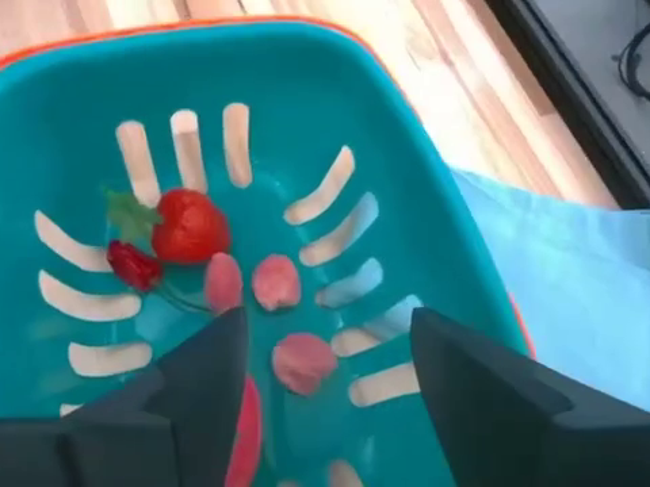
**Question:** I need to line up with the red strawberry near [137, 268]. How far sideways?
A. right: 3 inches B. left: 3 inches
**Answer:** B. left: 3 inches

**Question:** Looking at the image, is the basket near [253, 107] situated on the gripper's left or right?
A. left B. right
**Answer:** A. left

**Question:** Given the gripper's current pointing direction, how far ahead of the fingertips is the red strawberry near [137, 268]?
A. 8 inches B. 4 inches
**Answer:** B. 4 inches

**Question:** How far must the end effector move forward until its tips are level with the basket?
A. 11 inches B. 3 inches C. 22 inches D. 5 inches
**Answer:** D. 5 inches

**Question:** Am I supposed to move up or down in my camera frame to point at the basket?
A. up B. down
**Answer:** A. up

